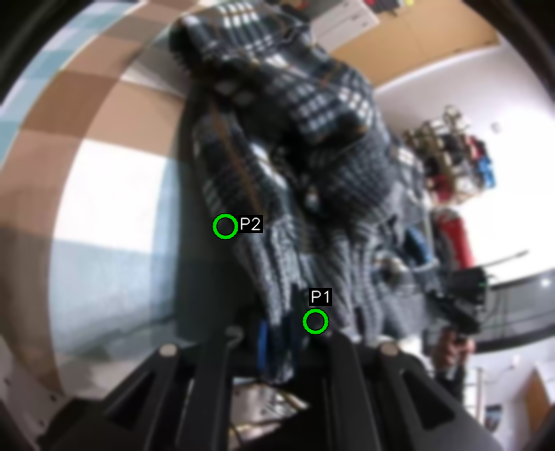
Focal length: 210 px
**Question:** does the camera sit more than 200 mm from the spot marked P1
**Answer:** no

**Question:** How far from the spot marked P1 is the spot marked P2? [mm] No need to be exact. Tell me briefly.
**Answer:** Somewhere around 64 mm.

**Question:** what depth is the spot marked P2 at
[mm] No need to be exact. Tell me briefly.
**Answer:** 109 mm or so.

